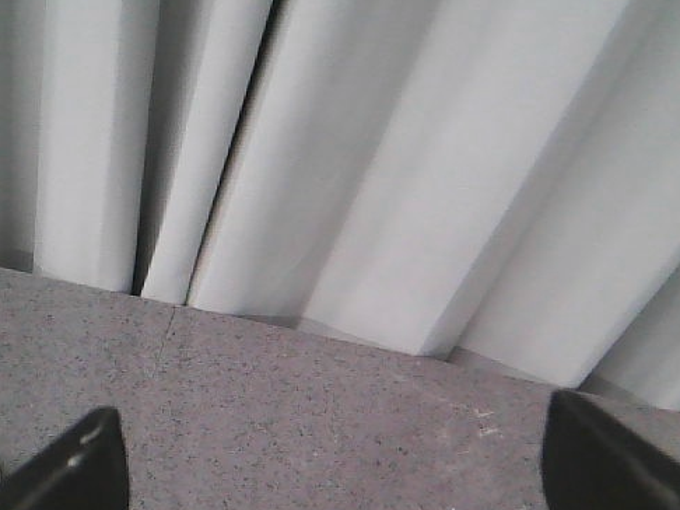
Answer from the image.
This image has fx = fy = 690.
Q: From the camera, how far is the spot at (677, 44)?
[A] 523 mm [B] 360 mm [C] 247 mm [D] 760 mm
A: A
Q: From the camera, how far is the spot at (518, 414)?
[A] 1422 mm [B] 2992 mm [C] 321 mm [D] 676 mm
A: D
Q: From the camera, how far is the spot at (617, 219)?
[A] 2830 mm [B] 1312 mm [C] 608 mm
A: C
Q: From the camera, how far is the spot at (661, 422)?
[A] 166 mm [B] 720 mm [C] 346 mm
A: B
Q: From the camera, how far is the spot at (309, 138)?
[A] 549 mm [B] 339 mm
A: A
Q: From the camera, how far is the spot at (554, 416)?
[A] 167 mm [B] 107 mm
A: B
